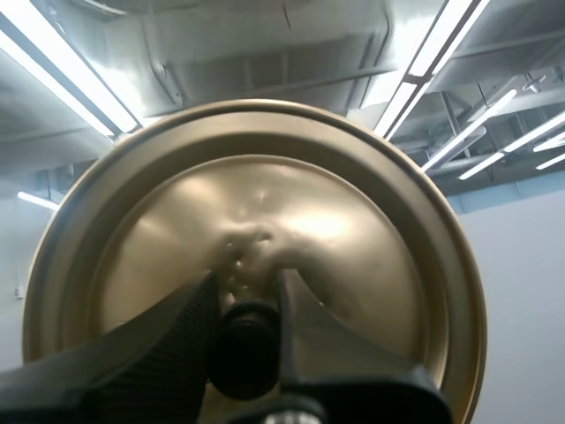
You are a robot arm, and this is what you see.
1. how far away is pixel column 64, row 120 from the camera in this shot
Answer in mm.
2160
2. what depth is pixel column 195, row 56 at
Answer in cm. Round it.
191
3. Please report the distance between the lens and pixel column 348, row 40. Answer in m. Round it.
2.01
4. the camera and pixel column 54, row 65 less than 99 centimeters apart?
no
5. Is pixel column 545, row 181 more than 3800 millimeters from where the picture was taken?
yes
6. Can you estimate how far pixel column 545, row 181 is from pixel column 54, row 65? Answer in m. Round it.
7.05
